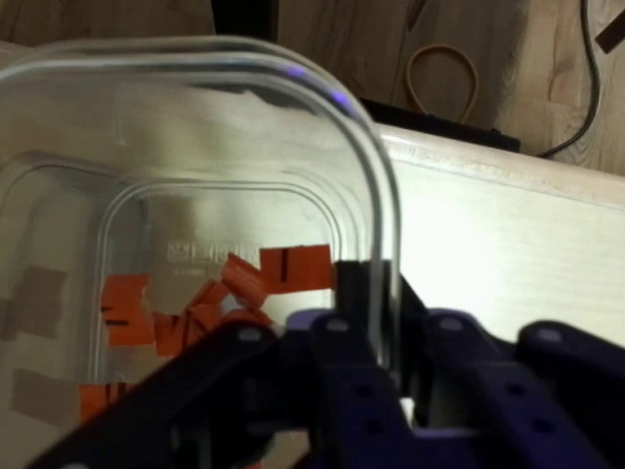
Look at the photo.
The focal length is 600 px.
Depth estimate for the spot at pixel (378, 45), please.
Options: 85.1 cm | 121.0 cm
121.0 cm
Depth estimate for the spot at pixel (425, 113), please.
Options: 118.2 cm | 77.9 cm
118.2 cm
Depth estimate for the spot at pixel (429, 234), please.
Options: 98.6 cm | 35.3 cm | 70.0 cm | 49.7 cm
35.3 cm
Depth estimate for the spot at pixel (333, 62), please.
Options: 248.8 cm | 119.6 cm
119.6 cm
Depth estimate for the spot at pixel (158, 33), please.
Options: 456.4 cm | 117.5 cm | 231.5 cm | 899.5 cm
117.5 cm
